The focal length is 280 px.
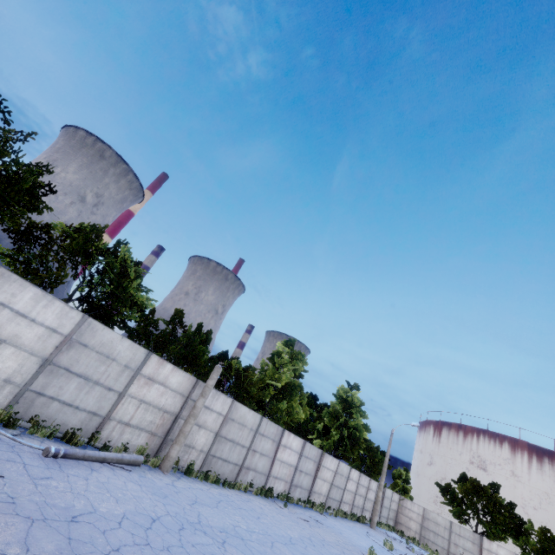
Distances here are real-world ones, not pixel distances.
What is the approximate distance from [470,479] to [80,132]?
3955 inches

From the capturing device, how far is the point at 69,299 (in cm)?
1533

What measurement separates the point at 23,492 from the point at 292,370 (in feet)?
62.8

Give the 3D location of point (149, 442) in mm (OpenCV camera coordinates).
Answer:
(-5592, 7223, 12133)

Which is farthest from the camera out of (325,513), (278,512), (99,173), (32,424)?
(99,173)

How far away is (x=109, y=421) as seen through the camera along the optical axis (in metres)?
11.0

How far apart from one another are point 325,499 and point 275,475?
7.91 m

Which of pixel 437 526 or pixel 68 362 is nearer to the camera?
pixel 68 362

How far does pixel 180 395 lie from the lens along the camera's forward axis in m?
13.2

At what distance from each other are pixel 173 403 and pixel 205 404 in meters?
1.79

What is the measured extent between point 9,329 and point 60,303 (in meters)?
1.51

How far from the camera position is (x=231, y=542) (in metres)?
8.31

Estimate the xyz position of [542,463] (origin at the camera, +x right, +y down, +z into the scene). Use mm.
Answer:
(70587, 49561, 73938)

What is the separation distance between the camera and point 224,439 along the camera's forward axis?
49.6 ft

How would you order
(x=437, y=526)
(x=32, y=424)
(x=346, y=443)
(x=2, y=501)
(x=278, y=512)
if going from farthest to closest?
(x=437, y=526) > (x=346, y=443) > (x=278, y=512) > (x=32, y=424) > (x=2, y=501)

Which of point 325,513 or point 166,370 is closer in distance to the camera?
point 166,370

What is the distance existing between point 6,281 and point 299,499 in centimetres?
2162

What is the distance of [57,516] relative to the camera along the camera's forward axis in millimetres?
5523

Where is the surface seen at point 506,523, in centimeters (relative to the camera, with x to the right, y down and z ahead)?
(2645, 2835, 3200)

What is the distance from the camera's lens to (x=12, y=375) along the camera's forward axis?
8883mm

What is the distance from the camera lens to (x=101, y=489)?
747 centimetres

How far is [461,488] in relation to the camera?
34.0 metres

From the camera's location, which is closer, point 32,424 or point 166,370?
point 32,424
